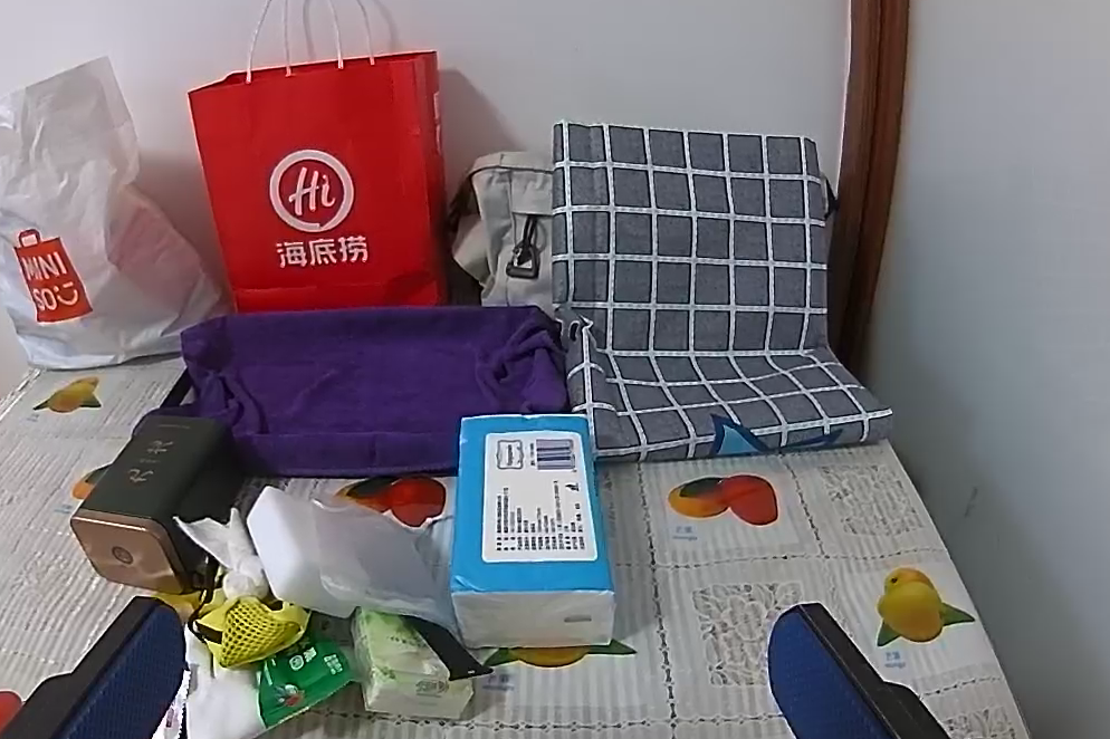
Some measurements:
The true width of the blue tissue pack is 87 mm.
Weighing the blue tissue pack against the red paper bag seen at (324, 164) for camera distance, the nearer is the blue tissue pack.
